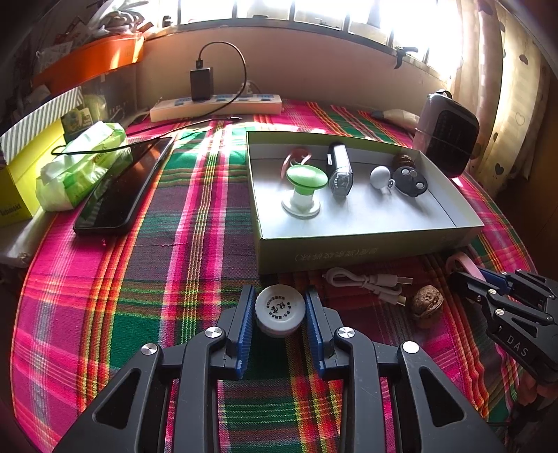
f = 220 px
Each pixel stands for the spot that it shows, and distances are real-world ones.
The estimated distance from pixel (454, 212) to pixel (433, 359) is 18.4 centimetres.
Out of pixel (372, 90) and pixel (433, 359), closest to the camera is pixel (433, 359).
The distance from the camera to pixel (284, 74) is 42.5 centimetres.
